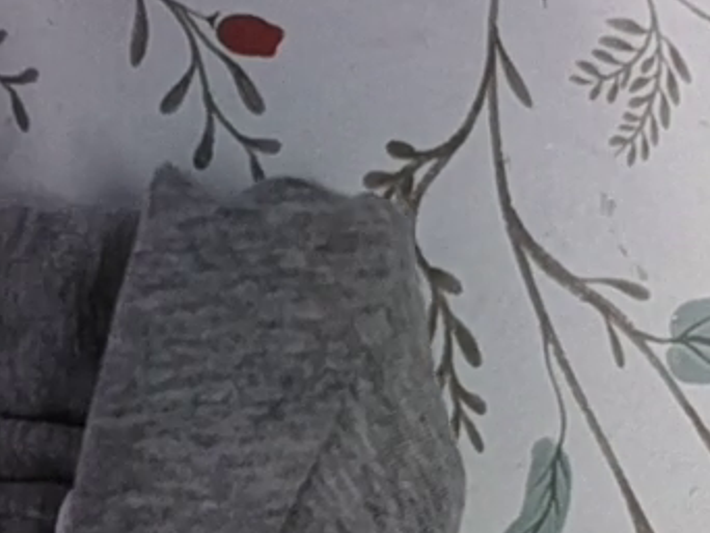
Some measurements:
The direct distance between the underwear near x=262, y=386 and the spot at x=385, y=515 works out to 0.019 m.
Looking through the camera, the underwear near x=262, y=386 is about 0.070 m away.
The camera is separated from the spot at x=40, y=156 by 0.106 m.
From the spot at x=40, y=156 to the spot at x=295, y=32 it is 0.046 m.
